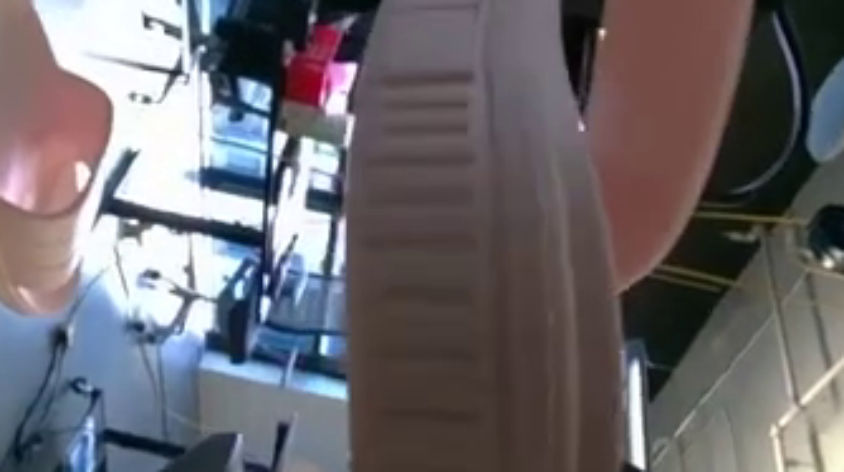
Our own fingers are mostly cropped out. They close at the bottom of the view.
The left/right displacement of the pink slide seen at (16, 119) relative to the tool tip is 17.1 cm to the left.
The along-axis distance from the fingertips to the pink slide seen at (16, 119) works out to 34.2 cm.
